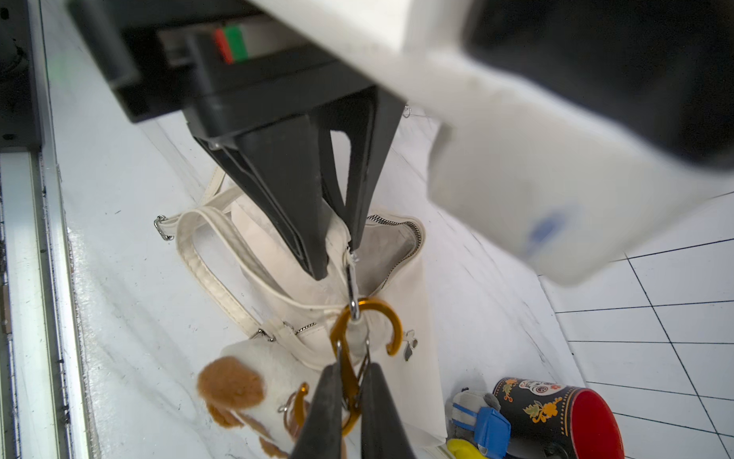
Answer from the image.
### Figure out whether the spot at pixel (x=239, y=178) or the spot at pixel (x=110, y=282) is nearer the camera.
The spot at pixel (x=239, y=178).

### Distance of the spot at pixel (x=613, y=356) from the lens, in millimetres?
518 millimetres.

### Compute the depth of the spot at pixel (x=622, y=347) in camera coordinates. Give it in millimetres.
506 millimetres.

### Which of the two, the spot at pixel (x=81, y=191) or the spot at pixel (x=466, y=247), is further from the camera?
The spot at pixel (x=466, y=247).

